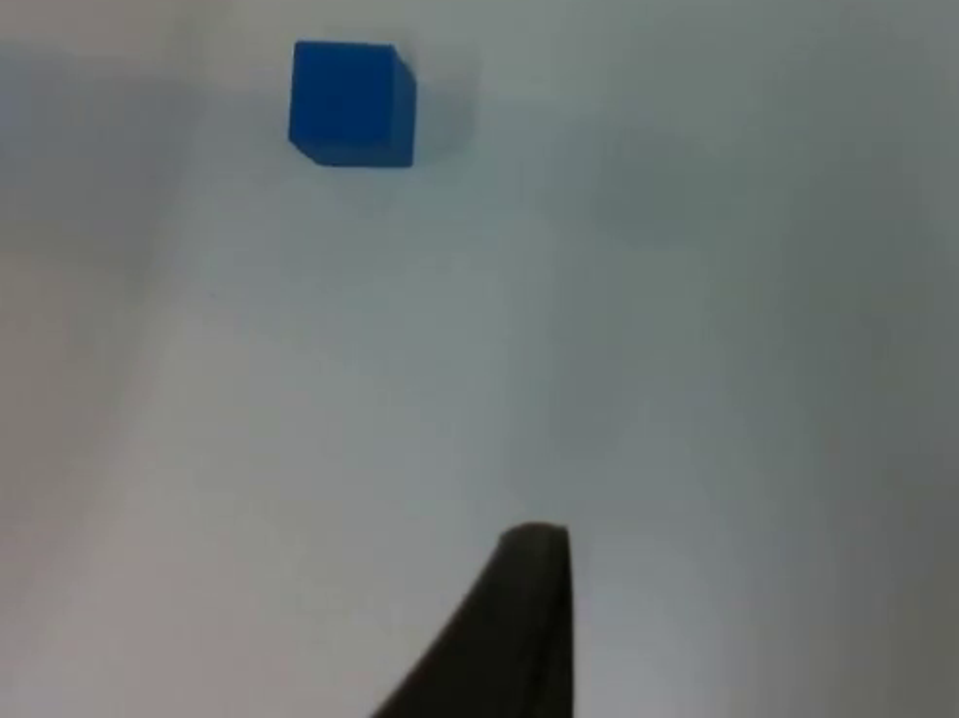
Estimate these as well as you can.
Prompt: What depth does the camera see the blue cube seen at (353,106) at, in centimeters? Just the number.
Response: 35.3

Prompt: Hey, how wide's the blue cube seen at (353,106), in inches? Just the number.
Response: 1.6

